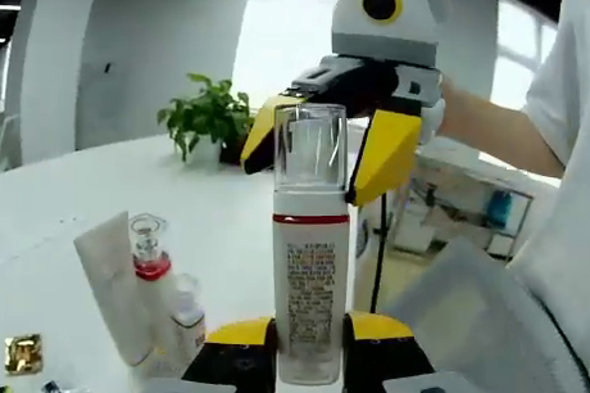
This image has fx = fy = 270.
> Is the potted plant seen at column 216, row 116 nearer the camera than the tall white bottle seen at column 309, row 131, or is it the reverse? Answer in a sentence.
That would be the tall white bottle.
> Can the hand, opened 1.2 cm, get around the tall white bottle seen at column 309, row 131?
No.
